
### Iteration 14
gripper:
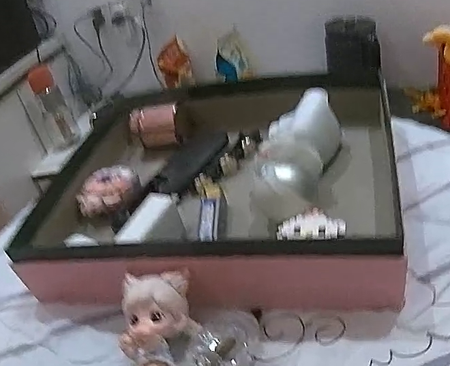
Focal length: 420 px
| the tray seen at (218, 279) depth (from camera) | 24.8 cm |
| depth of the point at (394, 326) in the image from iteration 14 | 22.2 cm |
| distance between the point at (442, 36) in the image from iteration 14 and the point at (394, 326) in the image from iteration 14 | 83.9 cm |

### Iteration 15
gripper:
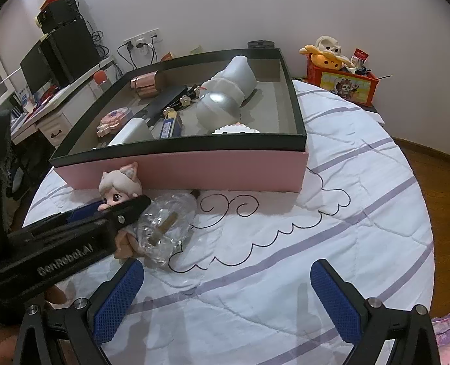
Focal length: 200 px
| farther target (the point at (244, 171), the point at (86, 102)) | The point at (86, 102) |
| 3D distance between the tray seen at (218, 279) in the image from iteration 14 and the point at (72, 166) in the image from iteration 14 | 20.6 cm |
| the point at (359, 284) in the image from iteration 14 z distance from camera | 22.4 cm |
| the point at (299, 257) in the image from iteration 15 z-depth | 12.8 cm |
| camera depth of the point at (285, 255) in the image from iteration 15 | 13.1 cm |
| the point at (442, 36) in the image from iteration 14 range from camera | 83.1 cm |
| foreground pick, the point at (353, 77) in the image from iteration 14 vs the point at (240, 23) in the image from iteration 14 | The point at (353, 77) in the image from iteration 14 |
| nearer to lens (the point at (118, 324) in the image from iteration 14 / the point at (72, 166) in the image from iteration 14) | The point at (118, 324) in the image from iteration 14 |
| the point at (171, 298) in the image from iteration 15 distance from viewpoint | 12.4 cm |
